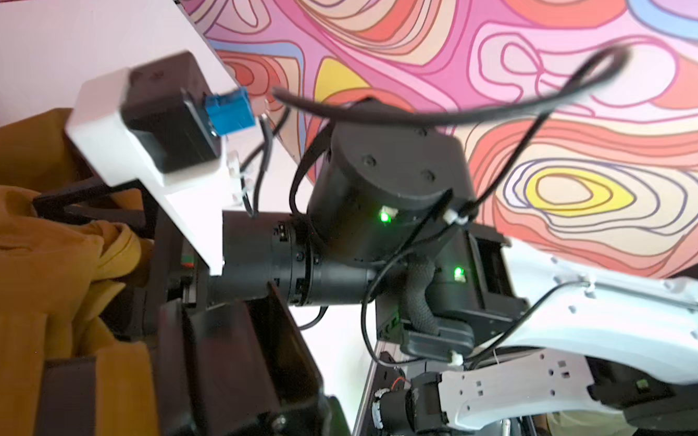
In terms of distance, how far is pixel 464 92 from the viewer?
607mm

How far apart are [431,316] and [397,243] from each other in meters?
0.05

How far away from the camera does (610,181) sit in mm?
620

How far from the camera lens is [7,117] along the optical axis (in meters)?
0.32

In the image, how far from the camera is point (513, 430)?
0.97m

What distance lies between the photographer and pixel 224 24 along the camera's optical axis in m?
0.66

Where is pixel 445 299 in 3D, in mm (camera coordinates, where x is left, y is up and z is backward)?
(-56, -46, -221)

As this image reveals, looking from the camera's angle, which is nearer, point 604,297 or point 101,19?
point 604,297

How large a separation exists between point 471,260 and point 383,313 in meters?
0.07

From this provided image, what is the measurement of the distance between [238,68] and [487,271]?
2.097 feet

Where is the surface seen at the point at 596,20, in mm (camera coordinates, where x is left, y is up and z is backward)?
(-325, 248, -522)

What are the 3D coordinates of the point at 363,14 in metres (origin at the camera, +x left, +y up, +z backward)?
(-0.020, 0.316, -0.590)

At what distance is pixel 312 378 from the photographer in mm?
82

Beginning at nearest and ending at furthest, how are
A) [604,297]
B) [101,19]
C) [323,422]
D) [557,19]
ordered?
1. [323,422]
2. [604,297]
3. [101,19]
4. [557,19]

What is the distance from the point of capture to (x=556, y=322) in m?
0.26

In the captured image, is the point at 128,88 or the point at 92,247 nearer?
the point at 128,88

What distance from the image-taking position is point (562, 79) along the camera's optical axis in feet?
1.85

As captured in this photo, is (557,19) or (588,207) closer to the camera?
(557,19)

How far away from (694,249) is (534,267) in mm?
559

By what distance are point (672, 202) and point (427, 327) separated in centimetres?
60.0

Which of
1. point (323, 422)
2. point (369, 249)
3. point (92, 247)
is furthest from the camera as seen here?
point (369, 249)

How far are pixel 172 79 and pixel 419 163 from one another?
11.1 centimetres

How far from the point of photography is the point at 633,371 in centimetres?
33.9
